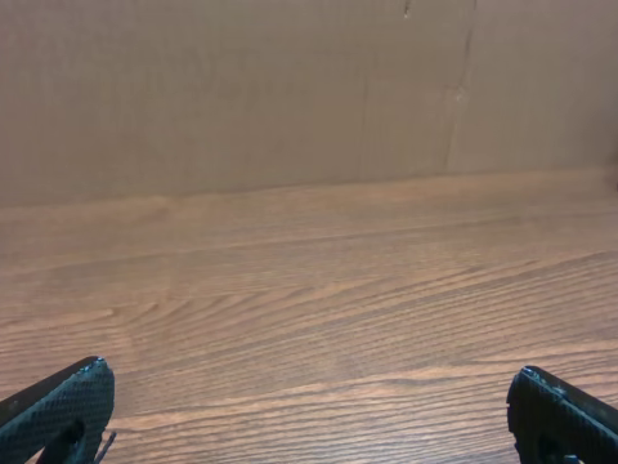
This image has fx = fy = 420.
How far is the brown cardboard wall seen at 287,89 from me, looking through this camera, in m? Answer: That's 0.557 m.
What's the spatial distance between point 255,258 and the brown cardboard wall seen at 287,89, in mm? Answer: ~242 mm
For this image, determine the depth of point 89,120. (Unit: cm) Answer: Estimated at 52.5 cm.
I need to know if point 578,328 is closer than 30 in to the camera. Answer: yes
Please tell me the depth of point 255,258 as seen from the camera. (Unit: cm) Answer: 45.5 cm, roughly.
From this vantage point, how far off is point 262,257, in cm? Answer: 45.8 cm, roughly.
